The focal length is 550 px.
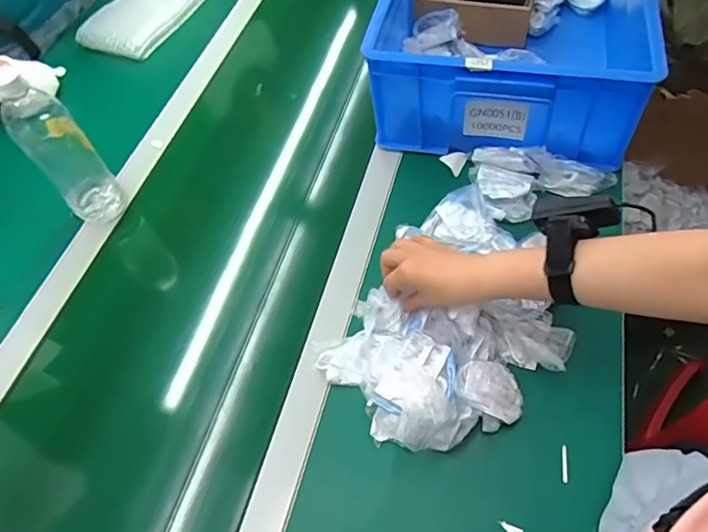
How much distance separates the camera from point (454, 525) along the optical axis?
506 mm

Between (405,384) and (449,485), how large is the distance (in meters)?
0.104

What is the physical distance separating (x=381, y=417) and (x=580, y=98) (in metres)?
0.433

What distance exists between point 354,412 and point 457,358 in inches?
4.68

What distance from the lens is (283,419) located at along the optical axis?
589 millimetres

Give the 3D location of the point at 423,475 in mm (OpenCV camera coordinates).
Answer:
(68, 199, 530)

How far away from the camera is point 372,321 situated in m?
0.583

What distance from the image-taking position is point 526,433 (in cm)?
54.1

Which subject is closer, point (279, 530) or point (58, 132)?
point (279, 530)

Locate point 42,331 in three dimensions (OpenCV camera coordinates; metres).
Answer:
(-0.375, 0.078, 0.699)

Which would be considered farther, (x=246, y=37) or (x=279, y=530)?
(x=246, y=37)

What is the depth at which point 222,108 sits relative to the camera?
4.891 ft

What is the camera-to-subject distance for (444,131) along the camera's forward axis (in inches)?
28.04

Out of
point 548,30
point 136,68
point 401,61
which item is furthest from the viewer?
point 136,68

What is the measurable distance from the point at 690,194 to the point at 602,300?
1.159 meters

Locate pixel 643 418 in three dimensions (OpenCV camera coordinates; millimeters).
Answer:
(634, 332, 1170)

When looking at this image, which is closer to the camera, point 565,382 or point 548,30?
point 565,382

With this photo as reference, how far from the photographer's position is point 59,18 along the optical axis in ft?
3.181

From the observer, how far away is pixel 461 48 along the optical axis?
2.671ft

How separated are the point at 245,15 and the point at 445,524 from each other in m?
0.822

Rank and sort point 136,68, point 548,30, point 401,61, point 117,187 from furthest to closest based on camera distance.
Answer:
point 136,68 → point 548,30 → point 117,187 → point 401,61

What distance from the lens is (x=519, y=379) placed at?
1.856ft

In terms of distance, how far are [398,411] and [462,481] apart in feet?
0.297
